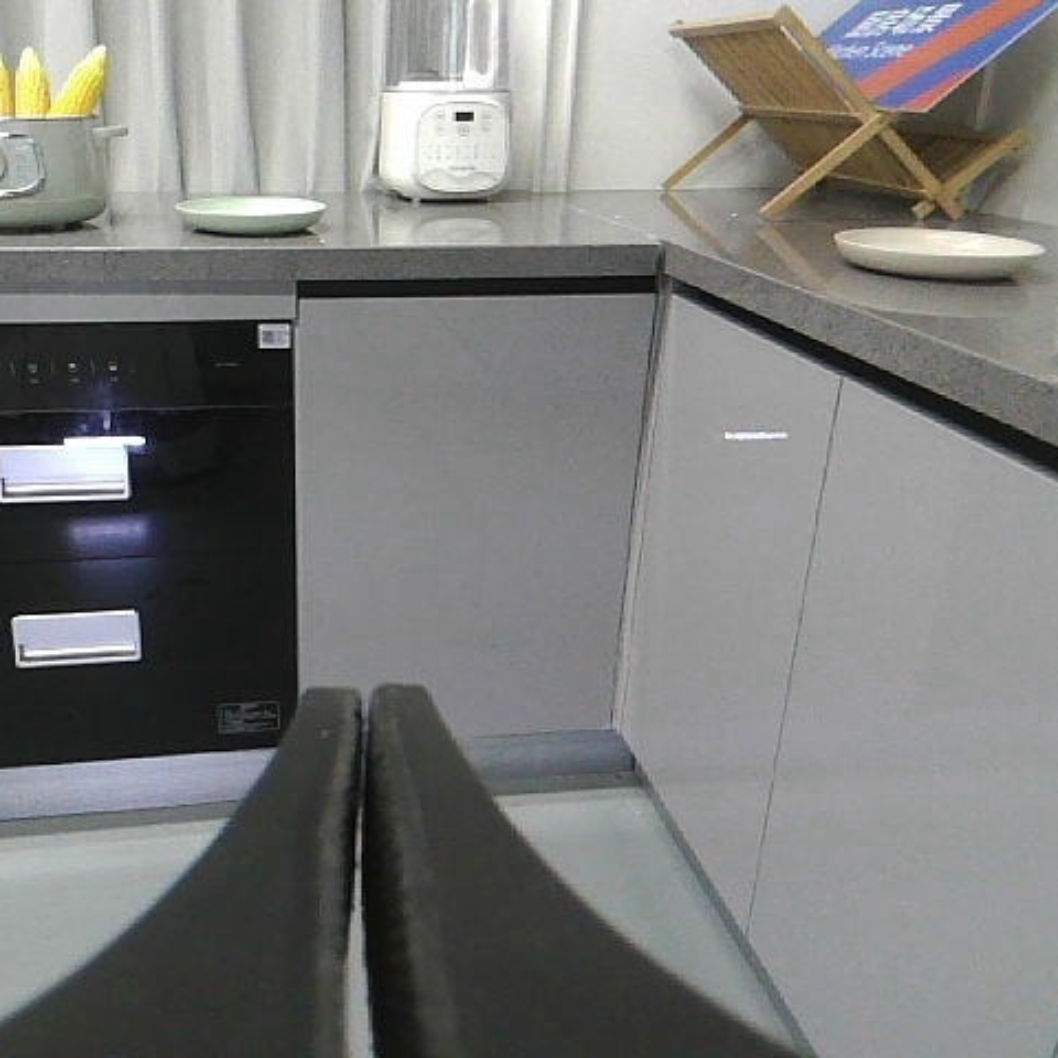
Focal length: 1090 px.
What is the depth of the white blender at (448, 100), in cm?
171.3
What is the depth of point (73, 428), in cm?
138.0
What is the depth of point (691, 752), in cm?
136.6
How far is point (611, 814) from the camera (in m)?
1.612
